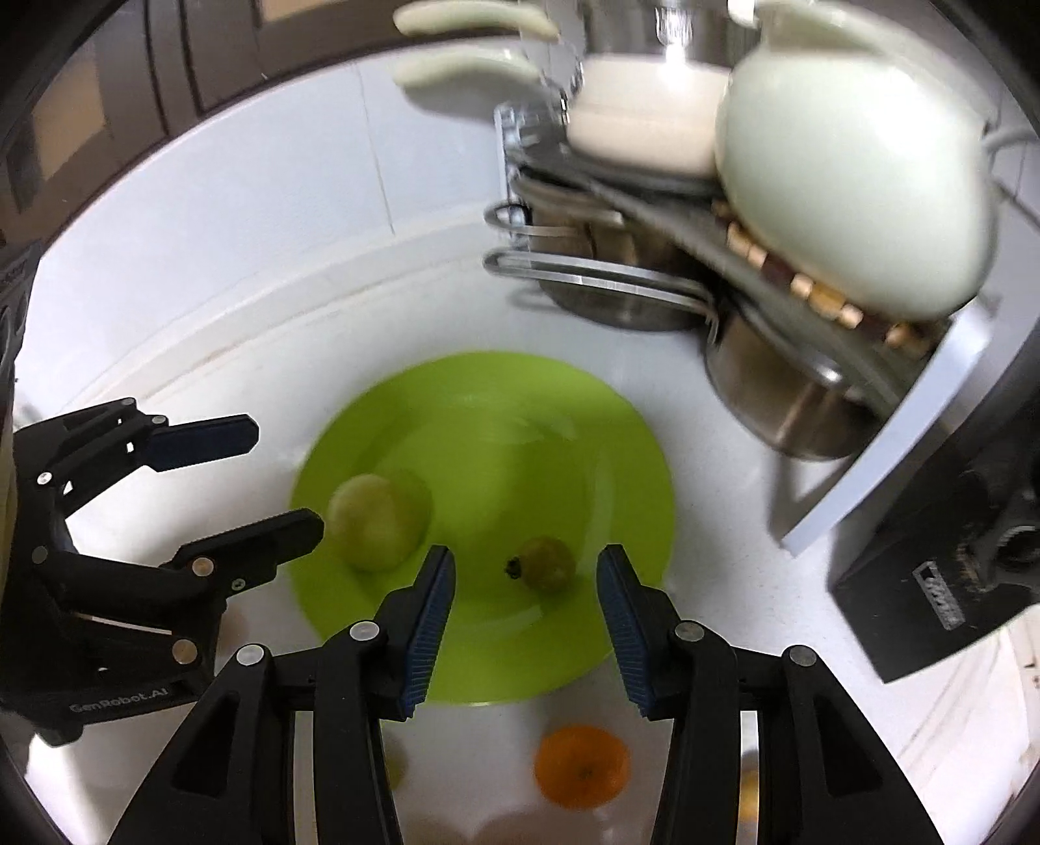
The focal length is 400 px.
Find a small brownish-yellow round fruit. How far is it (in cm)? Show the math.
Pixel: (543, 561)
Endpoints: (519, 549), (572, 579)
Span in pixels = sqrt((572 - 519)**2 + (579 - 549)**2) = 61 px
Physical span ~ 2.9 cm
Depth = focal length * physical span / span in pixels = 400 * 2.9 / 61 = 19.0 cm
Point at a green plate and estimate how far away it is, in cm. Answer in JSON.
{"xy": [521, 447], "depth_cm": 24.8}
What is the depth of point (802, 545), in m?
0.17
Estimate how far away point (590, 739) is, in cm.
12.8
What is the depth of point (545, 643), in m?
0.17
